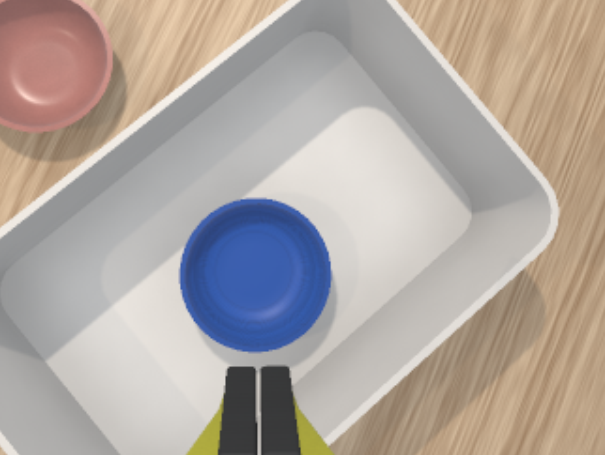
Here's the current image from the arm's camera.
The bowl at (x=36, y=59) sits 26.2cm from the gripper's fingertips.
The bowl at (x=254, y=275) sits 19.2cm from the gripper's fingertips.
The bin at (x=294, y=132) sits 21.8cm from the gripper's fingertips.
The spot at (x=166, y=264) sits 20.0cm from the gripper's fingertips.
